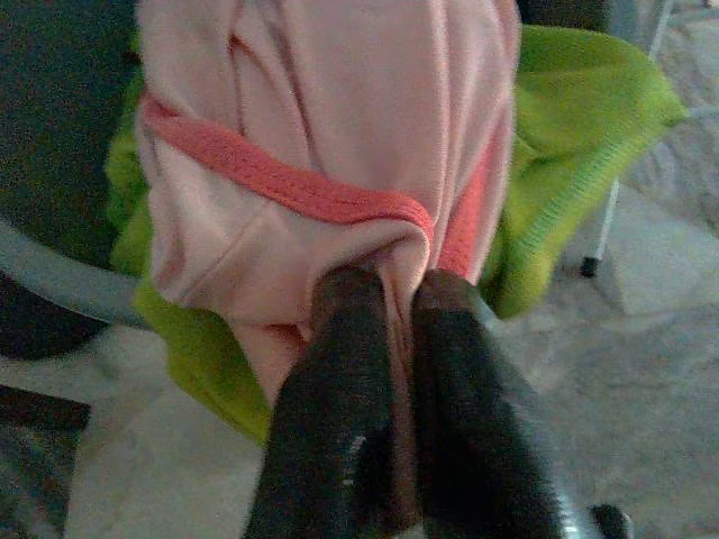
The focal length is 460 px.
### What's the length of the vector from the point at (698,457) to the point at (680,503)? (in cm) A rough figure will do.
7 cm

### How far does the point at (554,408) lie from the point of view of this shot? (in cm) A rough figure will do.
65 cm

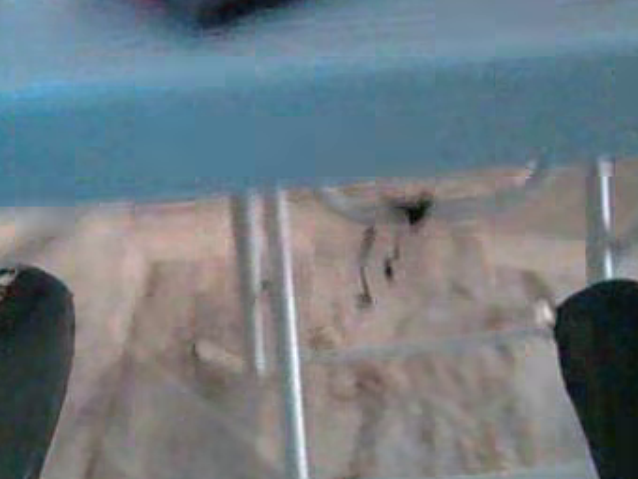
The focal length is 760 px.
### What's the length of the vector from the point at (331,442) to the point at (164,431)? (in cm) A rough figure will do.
23 cm

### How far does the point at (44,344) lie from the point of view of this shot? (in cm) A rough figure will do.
9 cm

